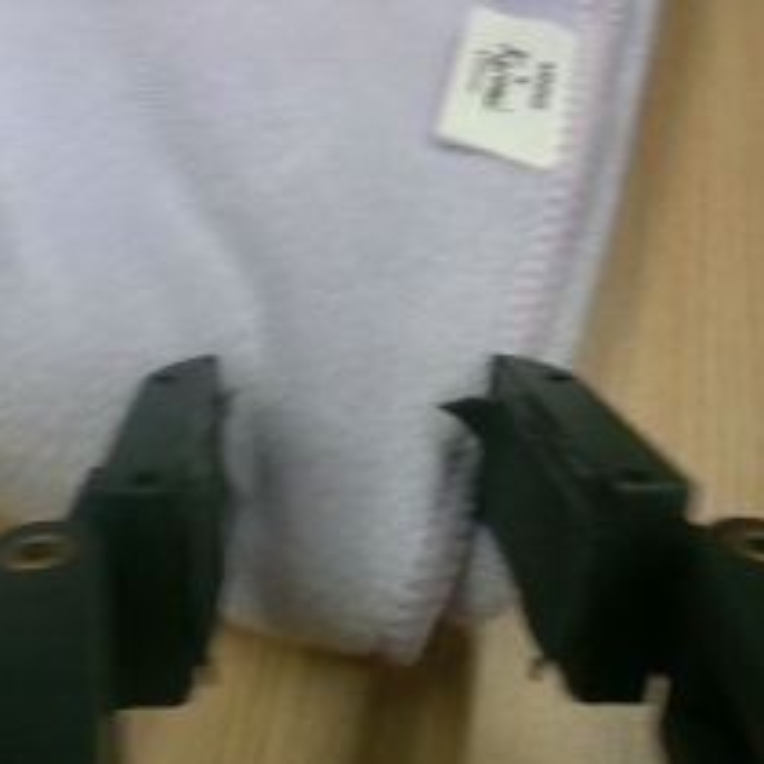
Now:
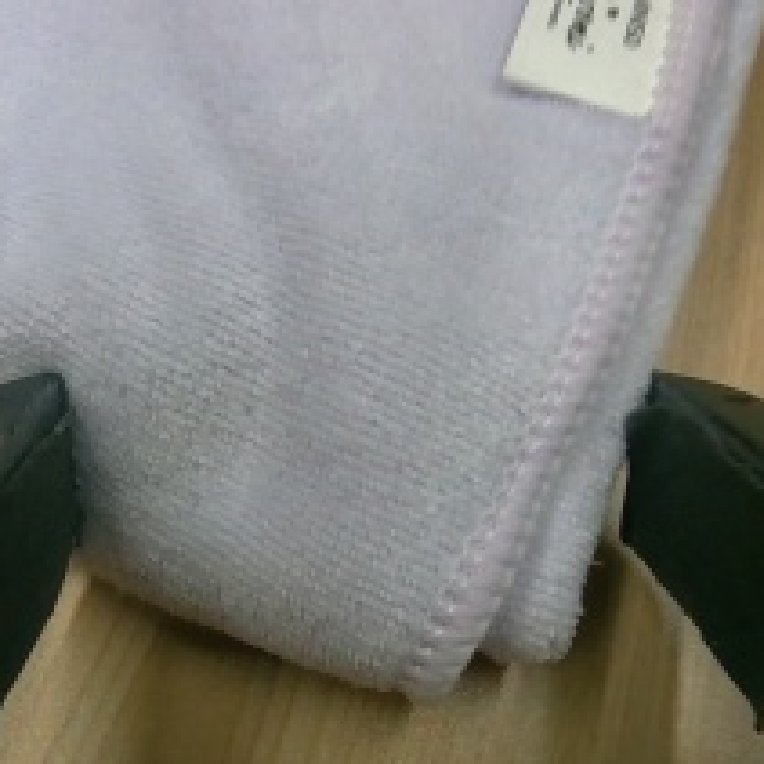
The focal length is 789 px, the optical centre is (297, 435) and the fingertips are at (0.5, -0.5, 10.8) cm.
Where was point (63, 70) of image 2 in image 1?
[60, 139]
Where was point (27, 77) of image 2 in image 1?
[29, 145]
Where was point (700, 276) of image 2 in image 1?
[603, 292]
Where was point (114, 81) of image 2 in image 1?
[106, 150]
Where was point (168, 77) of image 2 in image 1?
[154, 150]
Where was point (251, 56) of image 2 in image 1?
[224, 129]
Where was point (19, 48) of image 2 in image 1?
[21, 119]
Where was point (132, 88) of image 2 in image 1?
[123, 157]
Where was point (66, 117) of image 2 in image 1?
[68, 180]
